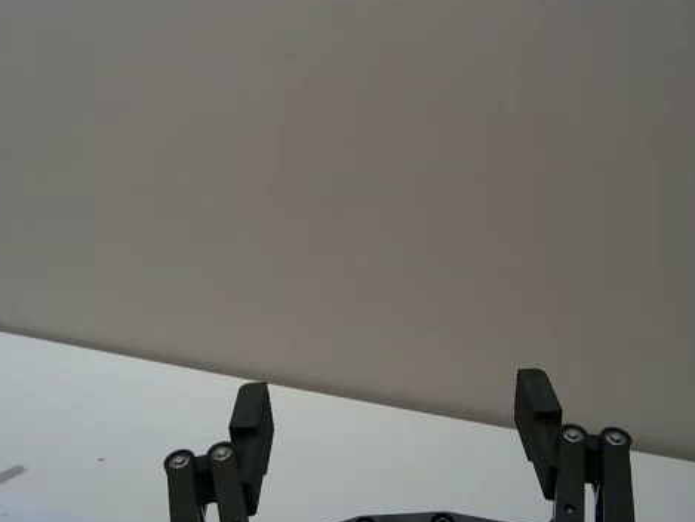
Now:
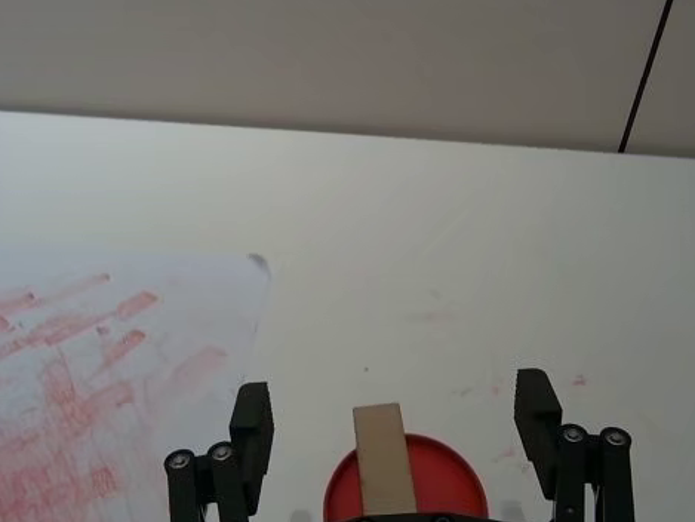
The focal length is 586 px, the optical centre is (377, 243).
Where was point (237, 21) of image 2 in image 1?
[384, 311]
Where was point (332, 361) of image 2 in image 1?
out of view
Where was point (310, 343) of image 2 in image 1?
out of view
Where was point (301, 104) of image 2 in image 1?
[435, 389]
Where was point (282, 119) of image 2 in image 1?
[414, 399]
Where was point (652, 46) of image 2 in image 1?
out of view
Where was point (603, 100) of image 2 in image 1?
out of view
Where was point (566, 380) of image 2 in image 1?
out of view
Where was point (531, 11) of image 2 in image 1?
[683, 333]
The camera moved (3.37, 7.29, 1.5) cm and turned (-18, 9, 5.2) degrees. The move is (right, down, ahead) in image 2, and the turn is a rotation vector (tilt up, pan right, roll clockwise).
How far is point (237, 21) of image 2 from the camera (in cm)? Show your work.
Same point in image 1: (384, 311)
Lens distortion: small
Corrected for the turn = (384, 311) rotated by (18, -9, -5.2) degrees = (288, 128)
Parallax in y = 128 - 21 = 107 px
Pixels from centre = 128 - 243 = -115 px
Depth = (focal length × move down - pixels from centre × move ahead) / parallax = (586 × 7.29 - (-115) × 1.5) / 107 = (4271.94 - (-172.5)) / 107 = 4444.44 / 107 = 41.5 cm
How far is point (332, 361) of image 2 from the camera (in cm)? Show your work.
Same point in image 1: out of view, so can't triangulate
Depth by eye ≈ 29.5 cm
